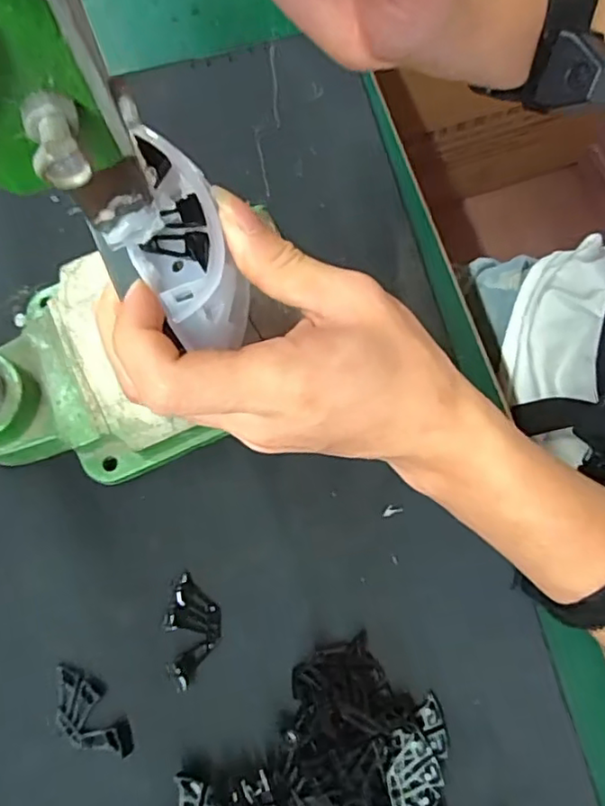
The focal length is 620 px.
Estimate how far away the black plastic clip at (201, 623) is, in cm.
31.2
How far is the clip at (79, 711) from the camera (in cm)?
30.3
